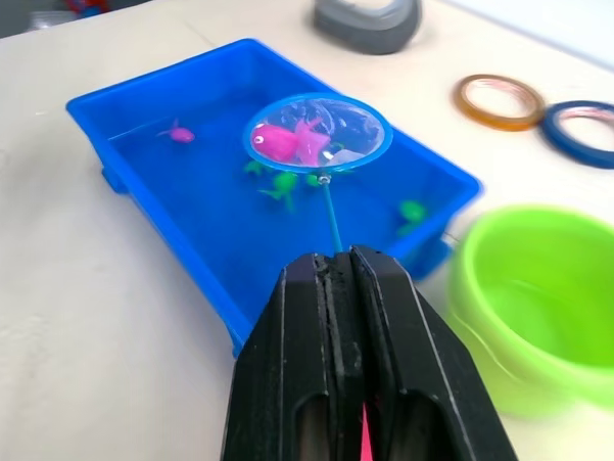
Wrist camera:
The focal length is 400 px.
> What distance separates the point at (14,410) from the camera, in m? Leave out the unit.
0.257
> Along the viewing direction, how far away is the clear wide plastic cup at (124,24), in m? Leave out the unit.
not in the image
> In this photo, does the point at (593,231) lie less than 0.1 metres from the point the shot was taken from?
no
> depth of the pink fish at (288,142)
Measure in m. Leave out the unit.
0.219
